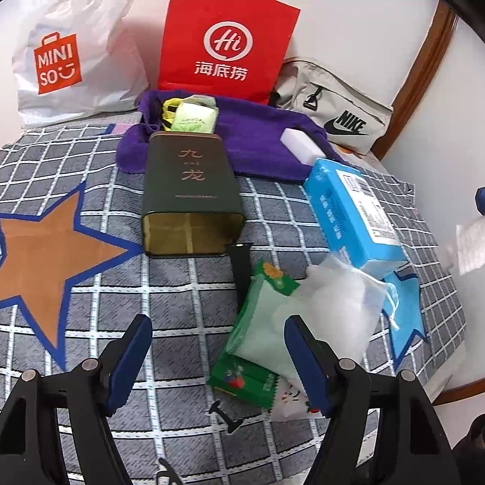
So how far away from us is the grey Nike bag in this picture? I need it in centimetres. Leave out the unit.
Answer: 39.3
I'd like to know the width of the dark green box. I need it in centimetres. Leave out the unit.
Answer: 7.4
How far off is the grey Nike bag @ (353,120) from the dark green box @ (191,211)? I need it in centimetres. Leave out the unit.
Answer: 50.1
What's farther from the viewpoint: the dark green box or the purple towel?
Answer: purple towel
